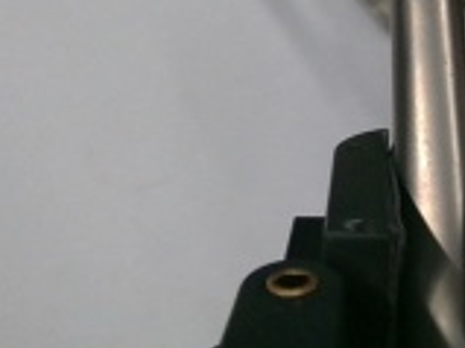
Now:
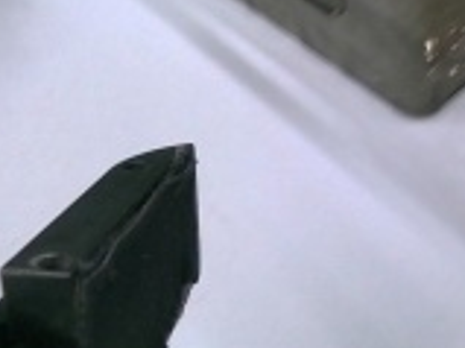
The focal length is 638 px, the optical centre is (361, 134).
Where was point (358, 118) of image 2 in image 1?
[341, 25]
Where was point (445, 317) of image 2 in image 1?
hidden
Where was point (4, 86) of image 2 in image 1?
out of view
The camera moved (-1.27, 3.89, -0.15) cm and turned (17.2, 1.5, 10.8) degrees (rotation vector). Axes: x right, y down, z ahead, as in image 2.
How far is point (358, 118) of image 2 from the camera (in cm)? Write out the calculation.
Same point in image 1: (341, 25)
Lens distortion: small
Corrected for the turn = (341, 25) rotated by (-17.2, -1.5, -10.8) degrees = (322, 224)
Disparity in y = 224 - 118 = 106 px
Pixels from centre = 224 - 134 = 90 px
Depth = (focal length * move down - pixels from centre * move ahead) / disparity = (638 * 3.89 - 90 * (-0.15)) / 106 = (2481.82 - (-13.5)) / 106 = 2495.32 / 106 = 23.5 cm
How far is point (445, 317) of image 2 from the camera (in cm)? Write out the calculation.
Same point in image 1: hidden, so can't triangulate
Estimated depth ≈ 17.9 cm
